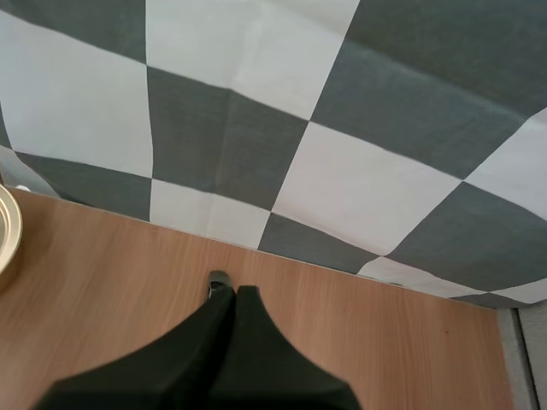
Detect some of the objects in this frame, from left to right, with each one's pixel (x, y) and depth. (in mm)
round metal can: [10, 213], 358 mm
checkered cloth: [403, 143], 300 mm

